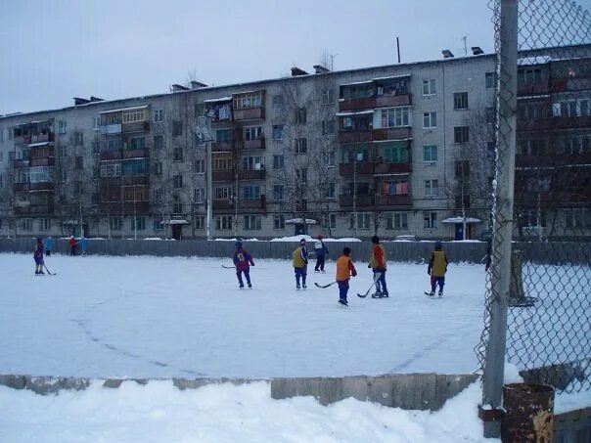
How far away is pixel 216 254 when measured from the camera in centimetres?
3253

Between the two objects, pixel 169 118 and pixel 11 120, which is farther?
pixel 11 120

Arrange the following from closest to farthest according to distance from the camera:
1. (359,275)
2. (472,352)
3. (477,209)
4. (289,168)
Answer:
(472,352) → (359,275) → (477,209) → (289,168)

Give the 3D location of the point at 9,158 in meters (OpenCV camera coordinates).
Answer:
(-31.88, -6.98, 61.72)

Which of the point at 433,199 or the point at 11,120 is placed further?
the point at 11,120

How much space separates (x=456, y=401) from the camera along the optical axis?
3533mm

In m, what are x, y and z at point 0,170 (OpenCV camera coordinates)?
(-32.95, -5.68, 61.88)

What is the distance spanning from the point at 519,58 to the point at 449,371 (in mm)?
4412

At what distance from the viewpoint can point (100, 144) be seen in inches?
2125

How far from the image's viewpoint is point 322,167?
139 ft

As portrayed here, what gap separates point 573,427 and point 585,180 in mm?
1763

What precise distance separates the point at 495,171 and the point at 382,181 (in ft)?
130

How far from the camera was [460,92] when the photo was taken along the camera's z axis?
39.7m

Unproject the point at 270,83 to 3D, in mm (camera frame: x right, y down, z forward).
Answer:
(-2083, -11517, 46250)

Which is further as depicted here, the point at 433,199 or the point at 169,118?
the point at 169,118

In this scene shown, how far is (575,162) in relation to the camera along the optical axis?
4.38m

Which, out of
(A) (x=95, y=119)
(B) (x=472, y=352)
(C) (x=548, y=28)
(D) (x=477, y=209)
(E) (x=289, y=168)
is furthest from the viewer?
(A) (x=95, y=119)

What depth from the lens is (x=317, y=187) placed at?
42750mm

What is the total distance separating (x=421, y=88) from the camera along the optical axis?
41.1 m

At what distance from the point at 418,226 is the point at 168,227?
22.1 m

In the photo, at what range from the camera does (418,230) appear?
40656 mm

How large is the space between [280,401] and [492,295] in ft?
5.05

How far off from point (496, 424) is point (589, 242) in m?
2.21
